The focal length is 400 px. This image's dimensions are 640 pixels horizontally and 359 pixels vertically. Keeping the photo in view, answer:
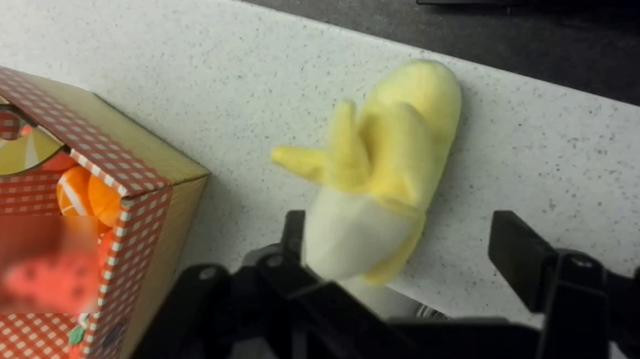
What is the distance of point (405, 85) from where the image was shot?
0.211m

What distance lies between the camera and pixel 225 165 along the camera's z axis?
0.990 feet

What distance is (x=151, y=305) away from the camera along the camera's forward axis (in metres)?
0.312

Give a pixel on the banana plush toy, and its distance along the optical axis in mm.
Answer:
(406, 126), 198 mm

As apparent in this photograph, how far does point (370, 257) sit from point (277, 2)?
1.062 meters

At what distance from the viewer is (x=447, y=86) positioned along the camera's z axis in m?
0.208

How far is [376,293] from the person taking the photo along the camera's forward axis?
0.271m

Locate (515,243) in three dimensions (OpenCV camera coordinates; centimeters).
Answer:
(6.9, 2.3, 14.2)

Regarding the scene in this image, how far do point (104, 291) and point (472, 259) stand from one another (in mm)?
213

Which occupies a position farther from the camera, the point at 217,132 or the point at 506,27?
the point at 506,27

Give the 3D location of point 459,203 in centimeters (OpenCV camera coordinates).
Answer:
(8.2, 1.4, 23.8)

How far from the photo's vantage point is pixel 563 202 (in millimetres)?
216

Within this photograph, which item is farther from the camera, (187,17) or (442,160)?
(187,17)

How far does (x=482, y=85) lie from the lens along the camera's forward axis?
22.1 centimetres

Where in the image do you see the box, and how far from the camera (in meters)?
[169, 242], 0.292 meters

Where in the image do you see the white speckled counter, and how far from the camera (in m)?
(229, 77), 0.284 m

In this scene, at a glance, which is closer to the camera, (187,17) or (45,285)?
(187,17)

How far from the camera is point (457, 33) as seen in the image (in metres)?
0.941

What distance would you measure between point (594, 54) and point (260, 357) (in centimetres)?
90.5

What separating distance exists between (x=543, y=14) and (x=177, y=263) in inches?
35.62
